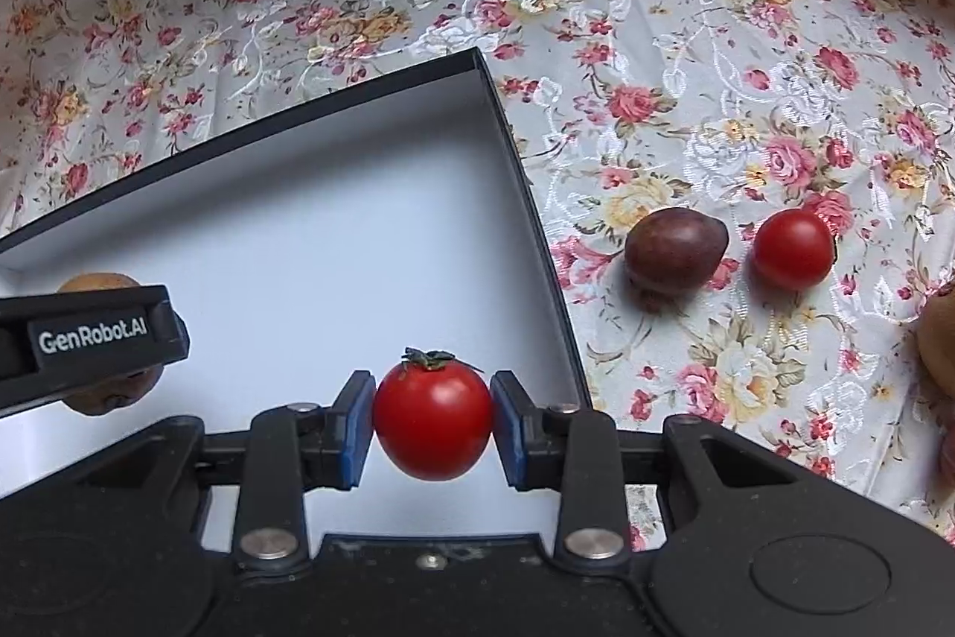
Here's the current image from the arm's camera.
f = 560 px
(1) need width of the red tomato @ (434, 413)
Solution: Close to 0.028m.
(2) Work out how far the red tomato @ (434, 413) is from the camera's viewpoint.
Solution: The camera is 0.120m from the red tomato @ (434, 413).
